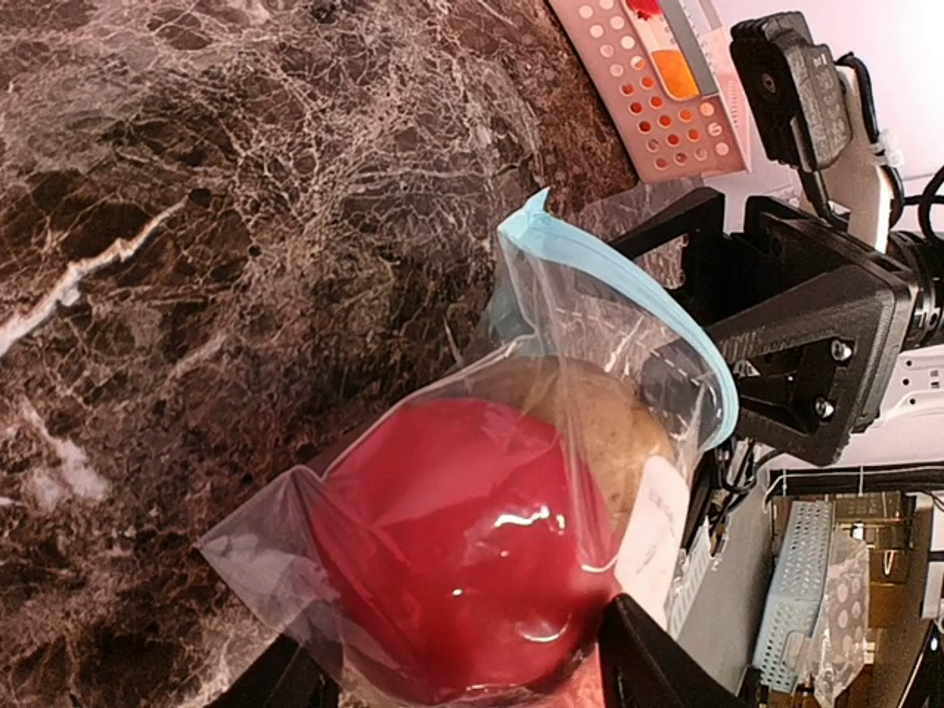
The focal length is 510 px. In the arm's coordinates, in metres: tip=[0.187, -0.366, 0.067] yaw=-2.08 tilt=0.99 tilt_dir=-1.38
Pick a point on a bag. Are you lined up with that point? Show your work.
Bag: at (447, 567)
Where the gripper would land if lowered straight down: (471, 624)
Offset right in the image ≈ -0.018 m
Offset up in the image ≈ 0.018 m
Image right, in the arm's axes = (cos(yaw), sin(yaw)) = (cos(-2.08), sin(-2.08)) = (-0.487, -0.873)
Image up, in the arm's axes = (-sin(yaw), cos(yaw)) = (0.873, -0.487)
Move = offset right · image right + offset up · image up = -0.018 · (-0.487, -0.873) + 0.018 · (0.873, -0.487) = (0.024, 0.007) m
Goal = tip + move = (0.187, -0.366) + (0.024, 0.007) = (0.211, -0.359) m
Length of the move = √(0.024² + 0.007²) = 0.025 m
Lined up (within 0.02 m)? 0.025 ≥ 0.02, so no
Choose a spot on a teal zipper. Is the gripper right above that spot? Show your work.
Teal zipper: at (546, 236)
Where the gripper would land if lowered straight down: (471, 624)
Offset right in the image ≈ 0.029 m
Offset up in the image ≈ 0.087 m
Image right, in the arm's axes = (cos(yaw), sin(yaw)) = (cos(-2.08), sin(-2.08)) = (-0.487, -0.873)
Image up, in the arm's axes = (-sin(yaw), cos(yaw)) = (0.873, -0.487)
Move = offset right · image right + offset up · image up = 0.029 · (-0.487, -0.873) + 0.087 · (0.873, -0.487) = (0.062, -0.068) m
Goal = tip + move = (0.187, -0.366) + (0.062, -0.068) = (0.249, -0.434) m
Length of the move = √(0.062² + (-0.068)²) = 0.092 m
Lined up (within 0.02 m)? 0.092 ≥ 0.02, so no
